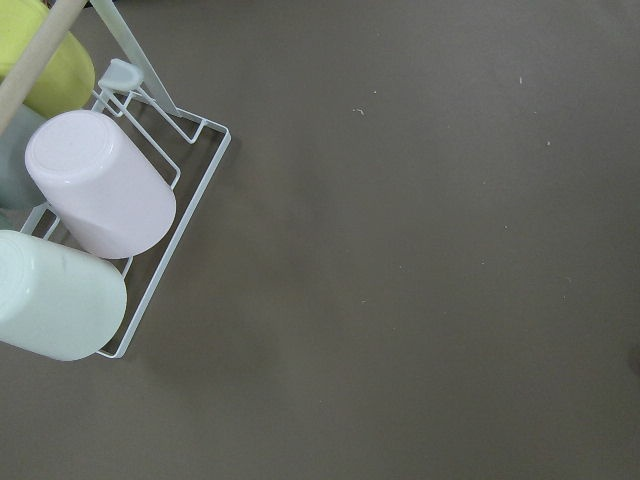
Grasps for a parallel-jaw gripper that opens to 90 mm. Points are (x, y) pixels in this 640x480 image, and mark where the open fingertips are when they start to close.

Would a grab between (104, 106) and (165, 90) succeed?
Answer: Yes

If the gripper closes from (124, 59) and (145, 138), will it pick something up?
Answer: Yes

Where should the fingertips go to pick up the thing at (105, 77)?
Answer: [[102, 117], [164, 79]]

